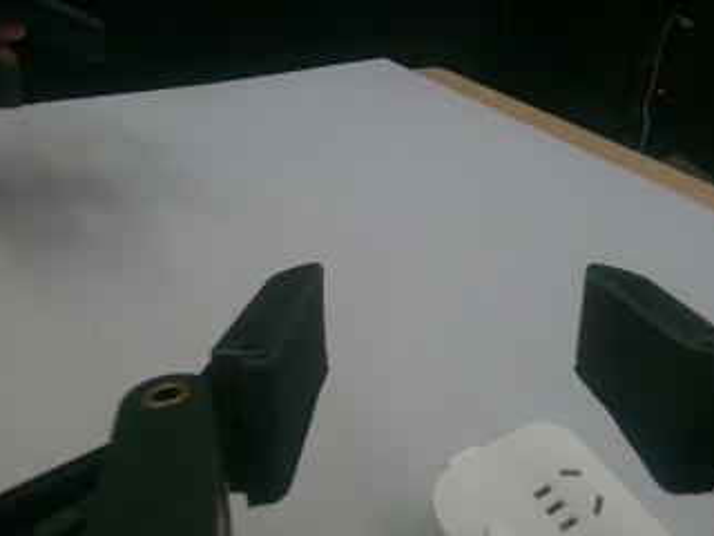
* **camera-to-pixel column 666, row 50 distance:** 142.8 cm
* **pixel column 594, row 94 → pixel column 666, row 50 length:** 23.5 cm
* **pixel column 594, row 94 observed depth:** 154.9 cm
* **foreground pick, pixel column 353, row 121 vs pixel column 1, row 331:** pixel column 1, row 331
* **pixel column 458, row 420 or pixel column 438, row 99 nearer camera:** pixel column 458, row 420
